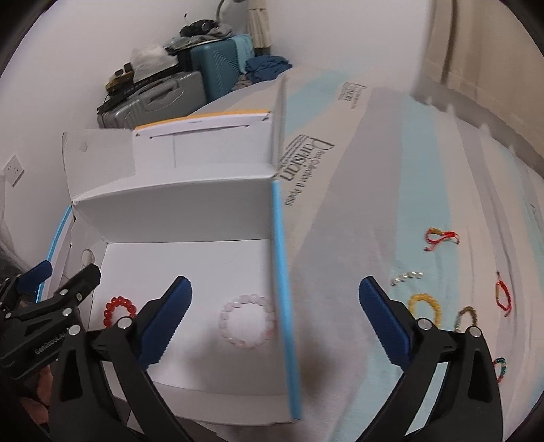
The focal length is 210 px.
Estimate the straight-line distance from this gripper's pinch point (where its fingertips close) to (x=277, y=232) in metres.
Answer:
0.063

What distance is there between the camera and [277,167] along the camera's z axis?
0.751 feet

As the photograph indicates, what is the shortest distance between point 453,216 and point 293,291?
0.397 m

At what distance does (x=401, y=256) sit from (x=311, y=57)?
111.8 cm

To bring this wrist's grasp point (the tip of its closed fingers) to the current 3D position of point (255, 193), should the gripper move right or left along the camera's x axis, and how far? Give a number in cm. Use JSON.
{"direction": "left", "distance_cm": 2.7}

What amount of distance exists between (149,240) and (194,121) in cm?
27.0

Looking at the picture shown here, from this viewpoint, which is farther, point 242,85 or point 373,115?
point 242,85

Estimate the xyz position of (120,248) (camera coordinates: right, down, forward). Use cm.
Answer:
(-28.5, 4.9, 30.1)

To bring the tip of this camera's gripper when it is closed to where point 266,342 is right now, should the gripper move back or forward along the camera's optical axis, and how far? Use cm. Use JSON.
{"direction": "forward", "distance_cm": 9.5}

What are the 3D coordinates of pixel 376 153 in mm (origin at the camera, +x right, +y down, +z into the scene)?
(259, -177, 484)

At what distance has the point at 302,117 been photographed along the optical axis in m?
0.606

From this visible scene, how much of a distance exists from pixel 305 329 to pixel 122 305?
10.59 inches

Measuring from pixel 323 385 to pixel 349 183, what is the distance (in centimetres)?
36.0

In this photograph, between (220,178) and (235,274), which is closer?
(220,178)

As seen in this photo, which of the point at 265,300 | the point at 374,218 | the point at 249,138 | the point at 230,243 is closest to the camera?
the point at 265,300

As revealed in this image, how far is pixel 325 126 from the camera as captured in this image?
57.3cm

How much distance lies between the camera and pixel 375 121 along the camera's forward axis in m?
0.611

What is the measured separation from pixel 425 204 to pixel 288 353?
0.418 m

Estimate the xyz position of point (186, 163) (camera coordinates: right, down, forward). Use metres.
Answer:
(-0.207, -0.132, 0.431)

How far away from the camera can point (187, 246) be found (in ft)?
1.013

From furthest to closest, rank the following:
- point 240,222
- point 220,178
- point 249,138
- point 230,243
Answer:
point 249,138
point 230,243
point 240,222
point 220,178

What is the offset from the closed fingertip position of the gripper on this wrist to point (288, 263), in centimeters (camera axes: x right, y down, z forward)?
(1.5, 2.3, 16.5)

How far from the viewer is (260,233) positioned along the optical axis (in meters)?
0.304

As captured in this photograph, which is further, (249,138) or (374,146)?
(374,146)

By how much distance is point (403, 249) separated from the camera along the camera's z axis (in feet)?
0.996

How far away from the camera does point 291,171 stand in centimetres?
42.5

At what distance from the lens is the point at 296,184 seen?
39.7 centimetres
